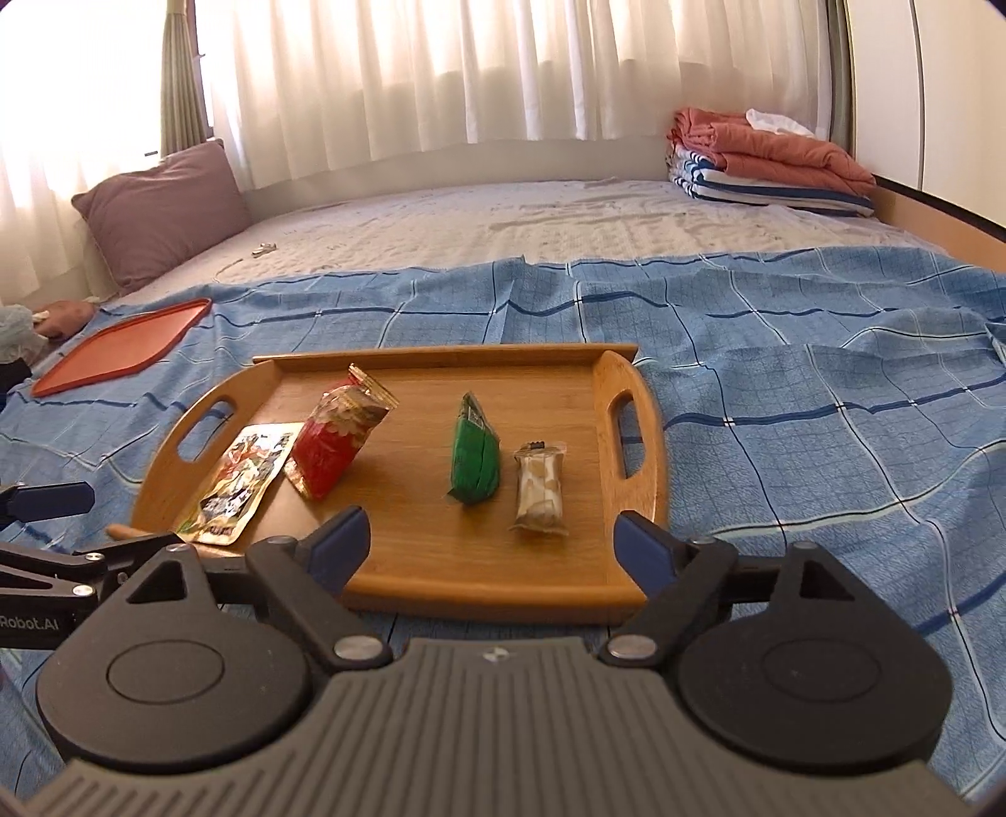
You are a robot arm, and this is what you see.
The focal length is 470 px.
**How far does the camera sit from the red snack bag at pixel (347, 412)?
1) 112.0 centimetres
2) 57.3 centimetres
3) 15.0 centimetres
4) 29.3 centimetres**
4

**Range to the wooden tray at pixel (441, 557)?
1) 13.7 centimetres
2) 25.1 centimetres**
2

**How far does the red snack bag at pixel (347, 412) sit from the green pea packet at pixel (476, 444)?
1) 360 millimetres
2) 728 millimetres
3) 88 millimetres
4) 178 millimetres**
3

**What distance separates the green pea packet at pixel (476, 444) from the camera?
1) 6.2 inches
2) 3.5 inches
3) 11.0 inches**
3

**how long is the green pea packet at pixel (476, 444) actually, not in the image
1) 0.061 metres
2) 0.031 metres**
1

